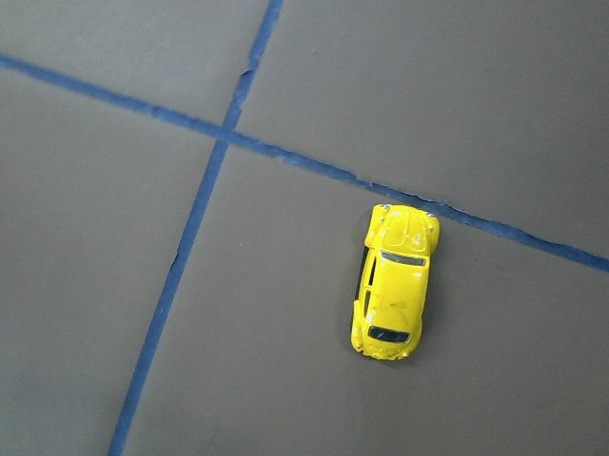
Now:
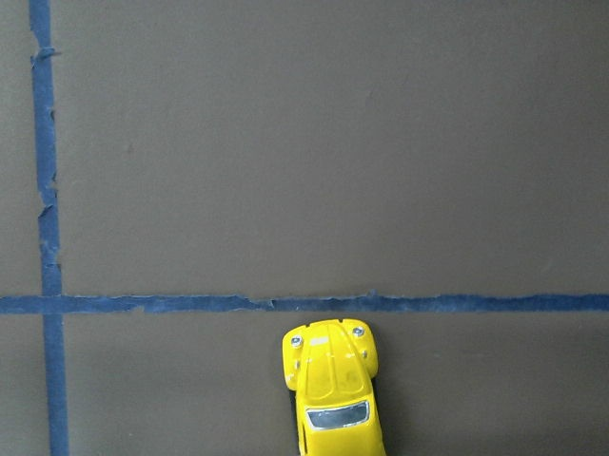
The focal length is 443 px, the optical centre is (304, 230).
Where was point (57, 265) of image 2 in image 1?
[239, 110]
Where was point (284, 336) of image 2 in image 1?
[376, 205]
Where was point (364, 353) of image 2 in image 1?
[431, 229]
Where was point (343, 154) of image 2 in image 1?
[454, 100]
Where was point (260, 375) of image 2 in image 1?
[346, 233]
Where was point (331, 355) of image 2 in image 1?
[408, 221]
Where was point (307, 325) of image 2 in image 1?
[393, 205]
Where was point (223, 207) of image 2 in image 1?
[361, 109]
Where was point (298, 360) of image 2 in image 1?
[384, 217]
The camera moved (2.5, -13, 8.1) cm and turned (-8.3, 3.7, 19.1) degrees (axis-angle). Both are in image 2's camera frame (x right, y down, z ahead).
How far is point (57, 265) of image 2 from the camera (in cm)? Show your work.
Same point in image 1: (239, 110)
Lens distortion: small
Without the rotation = (239, 110) rotated by (8.3, -3.7, -19.1) degrees = (157, 72)
Parallax in y = 72 − 265 = -193 px
Pixels from centre = 72 − 230 = -158 px
Depth = (focal length × move down − pixels from centre × move ahead) / parallax = (443 × (-13) − (-158) × 8.1) / (-193) = (-5759 − (-1279.8)) / (-193) = -4479.2 / (-193) = 23.2 cm
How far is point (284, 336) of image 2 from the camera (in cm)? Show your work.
Same point in image 1: (376, 205)
Lens distortion: small
Without the rotation = (376, 205) rotated by (8.3, -3.7, -19.1) degrees = (326, 123)
Parallax in y = 123 − 336 = -213 px
Pixels from centre = 123 − 230 = -107 px
Depth = (focal length × move down − pixels from centre × move ahead) / parallax = (443 × (-13) − (-107) × 8.1) / (-213) = (-5759 − (-866.7)) / (-213) = -4892.3 / (-213) = 23.0 cm
